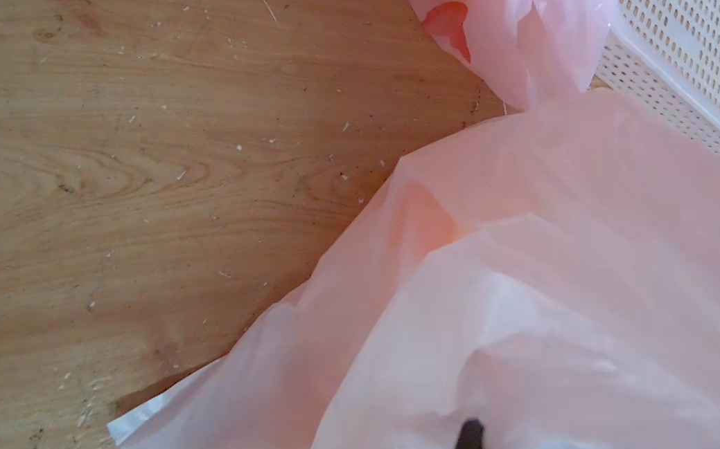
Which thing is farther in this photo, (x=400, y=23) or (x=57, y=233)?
(x=400, y=23)

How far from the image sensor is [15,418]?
0.288m

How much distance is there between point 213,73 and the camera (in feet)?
0.987

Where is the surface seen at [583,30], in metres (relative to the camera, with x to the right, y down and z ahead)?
(0.131, -0.108, 0.246)

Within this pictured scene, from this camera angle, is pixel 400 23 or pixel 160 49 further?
pixel 400 23

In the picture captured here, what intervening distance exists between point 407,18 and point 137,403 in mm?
269

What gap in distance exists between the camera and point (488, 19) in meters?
0.262

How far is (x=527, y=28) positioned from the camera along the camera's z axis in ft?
0.858

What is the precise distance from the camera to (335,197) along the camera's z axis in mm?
318

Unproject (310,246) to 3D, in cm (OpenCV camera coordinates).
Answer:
(-2.7, 1.2, 31.6)

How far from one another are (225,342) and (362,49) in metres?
0.190

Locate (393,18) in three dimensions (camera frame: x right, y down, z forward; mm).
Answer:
(24, -136, 324)

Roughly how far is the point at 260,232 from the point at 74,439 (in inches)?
4.98

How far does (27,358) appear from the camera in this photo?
288 mm

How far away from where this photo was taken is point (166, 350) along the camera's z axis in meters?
0.301

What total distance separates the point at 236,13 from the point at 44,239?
0.489ft

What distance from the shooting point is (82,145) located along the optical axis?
0.948 feet

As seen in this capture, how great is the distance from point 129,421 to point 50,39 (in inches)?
7.50

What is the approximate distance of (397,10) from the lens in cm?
32.4

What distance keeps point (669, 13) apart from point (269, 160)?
0.388 meters
